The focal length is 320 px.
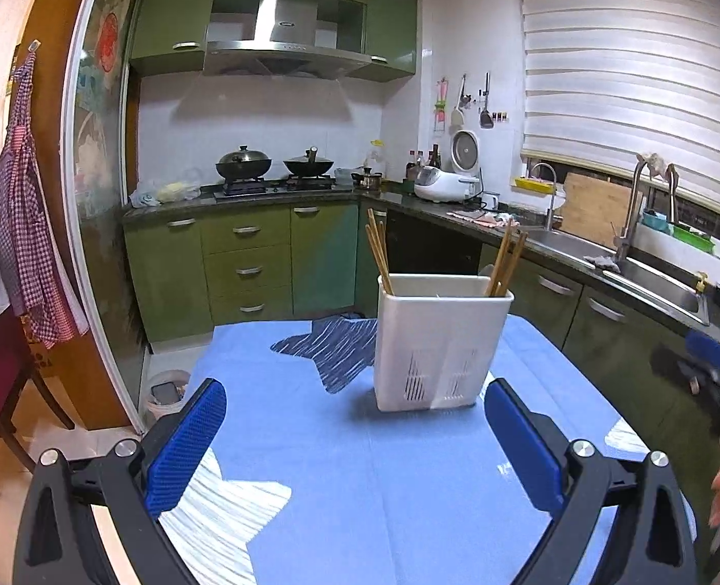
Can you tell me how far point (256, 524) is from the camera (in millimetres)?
218

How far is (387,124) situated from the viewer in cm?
211.4

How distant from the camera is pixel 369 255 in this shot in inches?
69.15

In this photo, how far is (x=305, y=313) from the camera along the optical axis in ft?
6.233

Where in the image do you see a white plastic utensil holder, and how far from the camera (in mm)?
(442, 341), 326 mm

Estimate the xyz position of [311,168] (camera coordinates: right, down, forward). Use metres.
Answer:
(-0.277, -0.714, 1.702)

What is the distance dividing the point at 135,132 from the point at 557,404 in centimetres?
223.9

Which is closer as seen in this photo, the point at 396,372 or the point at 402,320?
the point at 402,320

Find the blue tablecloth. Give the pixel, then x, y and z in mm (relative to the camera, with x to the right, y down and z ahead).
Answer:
[357,472], at (-1, 184, 285)

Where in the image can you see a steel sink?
[655, 281]

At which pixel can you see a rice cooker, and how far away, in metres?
[447,182], 1.473 metres

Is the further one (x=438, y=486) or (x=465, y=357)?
(x=465, y=357)

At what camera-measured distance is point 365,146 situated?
2.201 meters

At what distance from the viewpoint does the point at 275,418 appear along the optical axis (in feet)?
1.144

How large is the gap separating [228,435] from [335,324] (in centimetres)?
28.7

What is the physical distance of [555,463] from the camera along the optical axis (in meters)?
0.062

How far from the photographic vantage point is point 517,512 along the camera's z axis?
22.9 cm

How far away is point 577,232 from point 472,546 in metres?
1.325

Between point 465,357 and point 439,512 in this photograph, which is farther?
point 465,357

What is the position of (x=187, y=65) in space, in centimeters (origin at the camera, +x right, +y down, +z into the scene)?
(-100.5, -134.4, 128.6)

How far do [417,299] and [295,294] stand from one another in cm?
157.3
